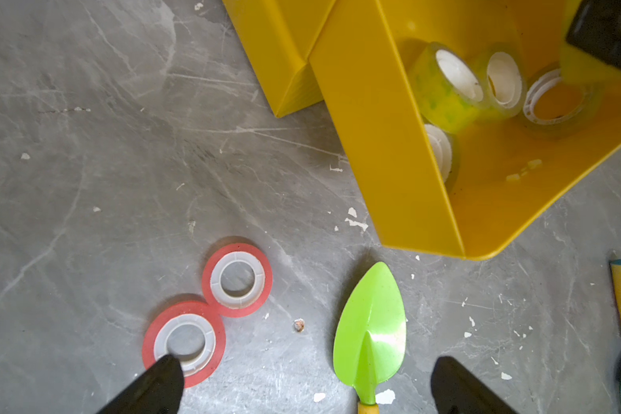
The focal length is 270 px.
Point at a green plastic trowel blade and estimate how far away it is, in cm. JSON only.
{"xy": [371, 334], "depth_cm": 23.9}
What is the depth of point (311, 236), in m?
0.230
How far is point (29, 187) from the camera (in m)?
0.171
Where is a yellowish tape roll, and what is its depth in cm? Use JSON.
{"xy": [497, 67], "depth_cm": 18.2}
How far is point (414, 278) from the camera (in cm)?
26.1
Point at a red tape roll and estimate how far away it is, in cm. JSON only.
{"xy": [231, 306], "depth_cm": 20.0}
